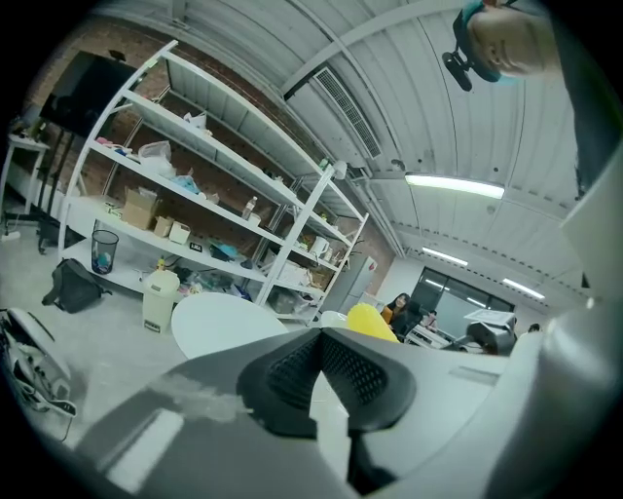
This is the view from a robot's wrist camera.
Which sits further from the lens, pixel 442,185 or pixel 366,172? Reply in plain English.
The more distant is pixel 366,172.
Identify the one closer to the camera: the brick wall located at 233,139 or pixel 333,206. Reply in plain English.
The brick wall located at 233,139, I think.
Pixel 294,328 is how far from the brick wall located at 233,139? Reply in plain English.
Roughly 2.42 m in a straight line.
